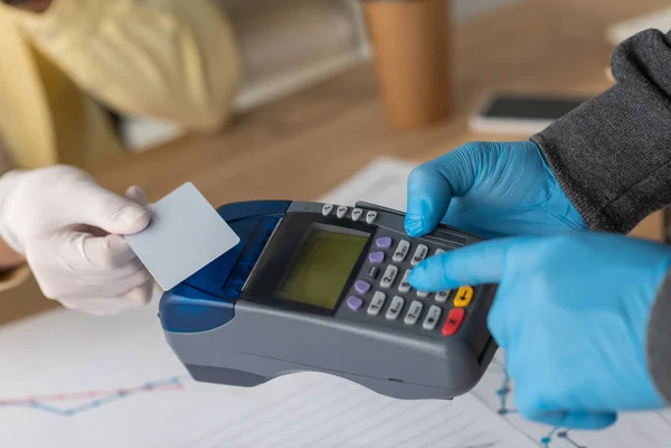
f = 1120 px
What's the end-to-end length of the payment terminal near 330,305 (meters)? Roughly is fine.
It measures roughly 0.18 m.

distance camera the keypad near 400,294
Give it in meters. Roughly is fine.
Its depth is about 0.63 m.

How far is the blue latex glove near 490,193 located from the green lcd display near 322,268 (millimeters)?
About 128 mm apart.

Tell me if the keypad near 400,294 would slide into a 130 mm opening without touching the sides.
yes

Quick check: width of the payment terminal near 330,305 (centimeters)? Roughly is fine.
Probably around 9 cm.

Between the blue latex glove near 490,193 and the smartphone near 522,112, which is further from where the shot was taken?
The farther one is the smartphone.

